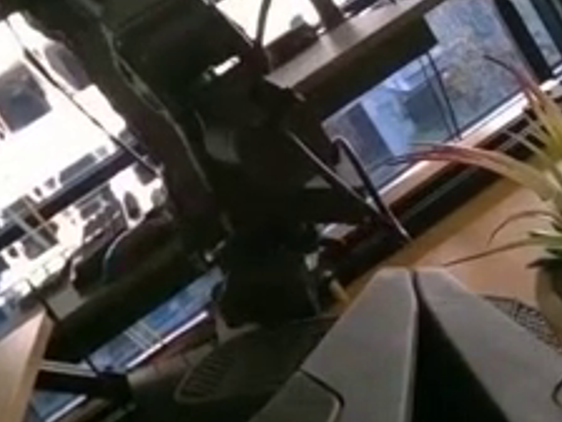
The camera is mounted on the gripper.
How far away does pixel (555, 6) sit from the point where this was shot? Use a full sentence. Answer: In camera coordinates, pixel (555, 6) has a depth of 304.6 centimeters.
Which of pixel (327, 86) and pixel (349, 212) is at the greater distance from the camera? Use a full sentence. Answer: Out of pixel (327, 86) and pixel (349, 212), the one further from the camera is pixel (327, 86).
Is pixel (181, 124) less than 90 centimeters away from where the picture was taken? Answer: Yep.
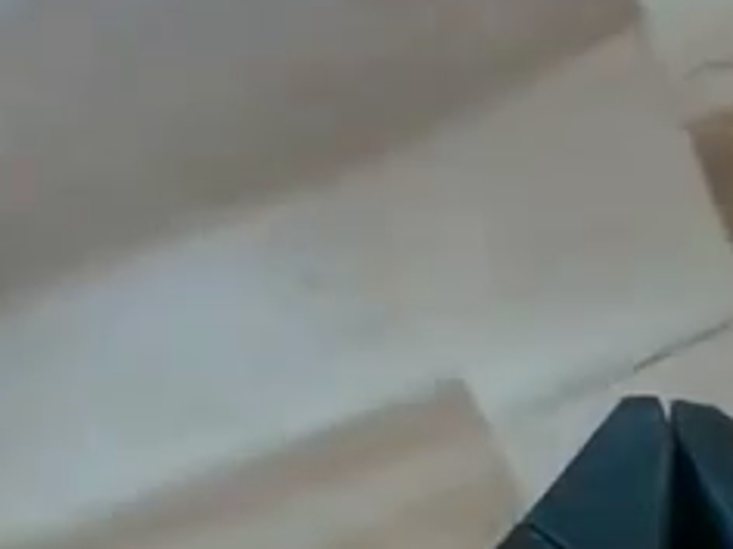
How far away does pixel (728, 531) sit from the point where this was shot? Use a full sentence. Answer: In camera coordinates, pixel (728, 531) has a depth of 7.4 centimeters.
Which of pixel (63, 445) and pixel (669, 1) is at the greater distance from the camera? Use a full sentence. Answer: Out of pixel (63, 445) and pixel (669, 1), the one further from the camera is pixel (63, 445).
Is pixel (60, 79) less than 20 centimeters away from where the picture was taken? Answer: Yep.
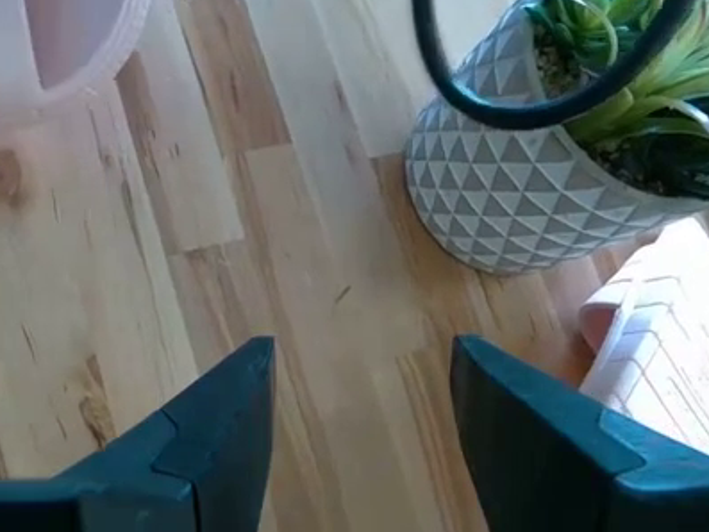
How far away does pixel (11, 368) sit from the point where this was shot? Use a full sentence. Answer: In camera coordinates, pixel (11, 368) has a depth of 25.6 centimeters.
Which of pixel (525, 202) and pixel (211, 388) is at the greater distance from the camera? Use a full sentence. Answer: Out of pixel (525, 202) and pixel (211, 388), the one further from the camera is pixel (525, 202).
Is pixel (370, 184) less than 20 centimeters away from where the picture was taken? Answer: Nope.
